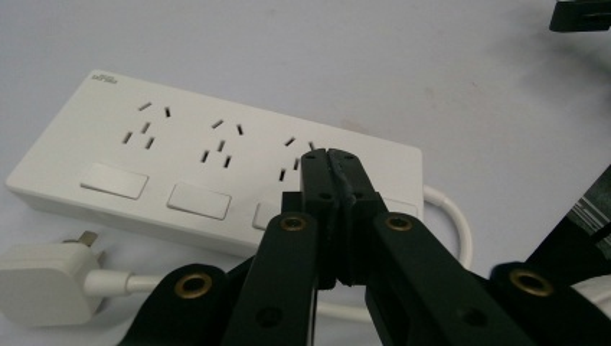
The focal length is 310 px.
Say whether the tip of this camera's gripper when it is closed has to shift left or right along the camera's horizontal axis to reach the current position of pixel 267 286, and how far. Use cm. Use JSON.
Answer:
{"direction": "left", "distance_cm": 1.7}

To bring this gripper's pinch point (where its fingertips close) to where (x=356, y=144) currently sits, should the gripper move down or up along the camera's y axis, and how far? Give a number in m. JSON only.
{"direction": "up", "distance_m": 0.023}

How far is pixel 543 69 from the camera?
0.985 ft

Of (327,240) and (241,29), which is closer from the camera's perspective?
(327,240)

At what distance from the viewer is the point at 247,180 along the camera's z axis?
16.7cm

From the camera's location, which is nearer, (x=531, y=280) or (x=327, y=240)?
(x=531, y=280)

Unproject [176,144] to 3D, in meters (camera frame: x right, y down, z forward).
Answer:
(-0.070, -0.015, 0.172)

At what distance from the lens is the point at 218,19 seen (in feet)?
0.862

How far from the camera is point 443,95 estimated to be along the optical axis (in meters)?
0.258

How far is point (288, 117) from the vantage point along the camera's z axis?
192mm

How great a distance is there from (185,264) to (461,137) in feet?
0.695

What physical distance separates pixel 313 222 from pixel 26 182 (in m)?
0.156

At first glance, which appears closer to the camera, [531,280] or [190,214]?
[531,280]

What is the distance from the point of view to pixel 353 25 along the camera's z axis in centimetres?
28.7

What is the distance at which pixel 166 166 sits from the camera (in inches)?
6.47

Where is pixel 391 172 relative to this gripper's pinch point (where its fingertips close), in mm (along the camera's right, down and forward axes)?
(41, -7, 72)

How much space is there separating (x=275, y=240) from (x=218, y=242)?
0.095 meters

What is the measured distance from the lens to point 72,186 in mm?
152

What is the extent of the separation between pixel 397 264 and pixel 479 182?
0.189m

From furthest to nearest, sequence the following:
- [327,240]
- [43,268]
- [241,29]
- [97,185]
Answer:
[241,29], [97,185], [43,268], [327,240]

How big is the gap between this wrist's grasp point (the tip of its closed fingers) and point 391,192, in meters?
0.075

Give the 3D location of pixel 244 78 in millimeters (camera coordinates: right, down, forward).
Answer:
(-45, -71, 235)

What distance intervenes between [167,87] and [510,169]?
246 mm

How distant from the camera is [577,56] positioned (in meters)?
0.320

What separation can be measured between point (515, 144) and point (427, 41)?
0.124 m

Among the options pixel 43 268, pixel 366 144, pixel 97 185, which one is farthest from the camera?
pixel 366 144

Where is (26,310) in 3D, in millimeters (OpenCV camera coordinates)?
(-116, 58, 130)
